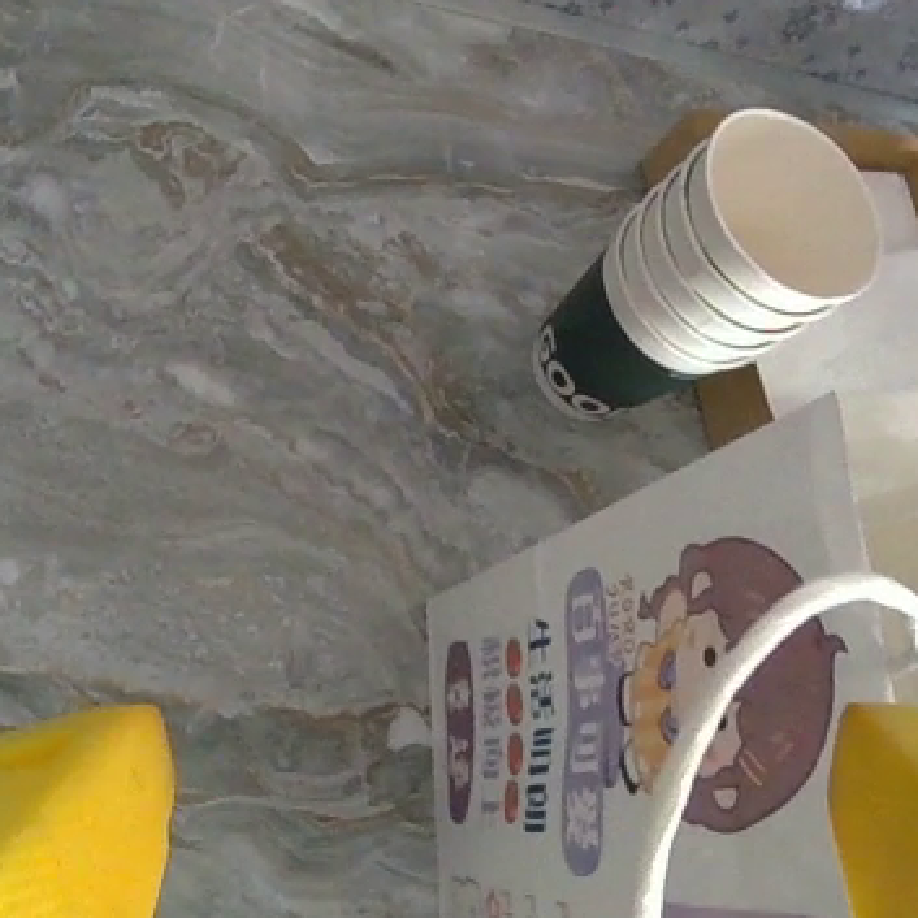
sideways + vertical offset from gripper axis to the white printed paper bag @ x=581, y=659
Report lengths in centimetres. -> right 2.8 centimeters and down 15.4 centimeters
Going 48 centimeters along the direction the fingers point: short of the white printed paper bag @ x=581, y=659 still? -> no
